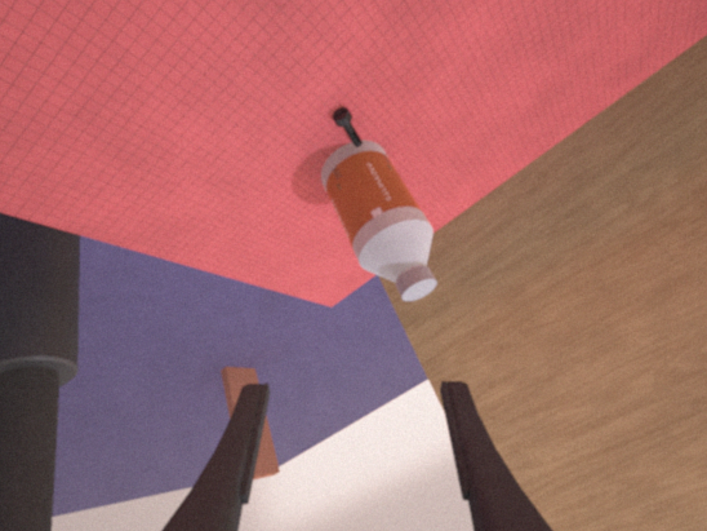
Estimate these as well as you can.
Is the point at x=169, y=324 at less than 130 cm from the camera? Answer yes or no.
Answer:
No
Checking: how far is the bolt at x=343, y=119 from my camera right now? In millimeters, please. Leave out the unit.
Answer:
312
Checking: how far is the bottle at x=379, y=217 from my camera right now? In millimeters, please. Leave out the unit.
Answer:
309
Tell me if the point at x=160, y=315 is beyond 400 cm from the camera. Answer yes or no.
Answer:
No
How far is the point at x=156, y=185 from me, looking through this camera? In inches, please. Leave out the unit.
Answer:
12.5
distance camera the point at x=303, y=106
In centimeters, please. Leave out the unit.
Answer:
30.7
